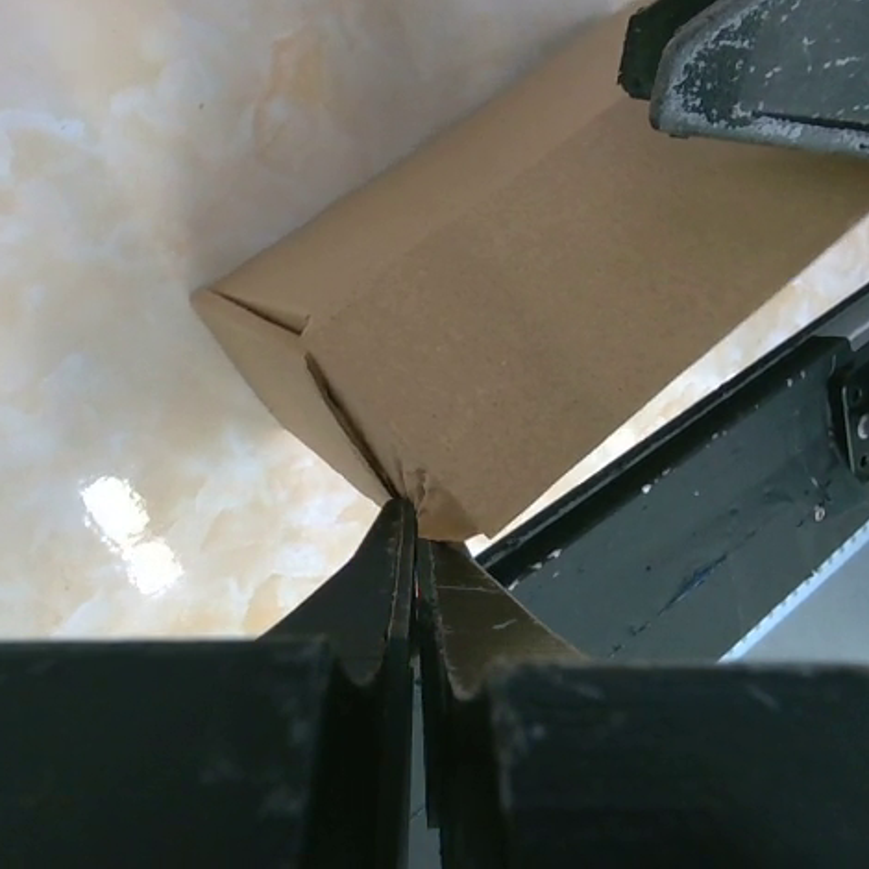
The straight-line distance between the gripper tips and the box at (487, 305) is 4.8 centimetres.
